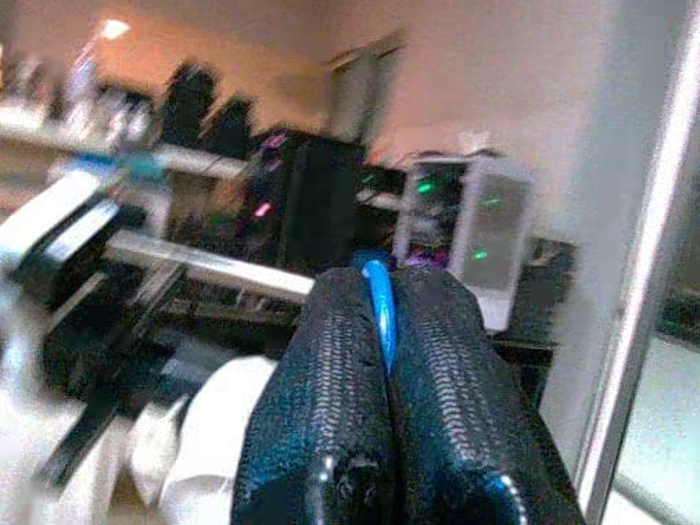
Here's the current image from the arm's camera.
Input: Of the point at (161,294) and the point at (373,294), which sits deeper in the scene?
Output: The point at (161,294)
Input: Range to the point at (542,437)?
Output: 2.6 inches
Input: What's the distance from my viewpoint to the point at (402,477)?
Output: 2.5 inches
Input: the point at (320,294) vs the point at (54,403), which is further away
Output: The point at (54,403)
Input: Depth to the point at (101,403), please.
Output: 10.6 inches
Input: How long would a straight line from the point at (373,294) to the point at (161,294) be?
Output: 9.6 inches
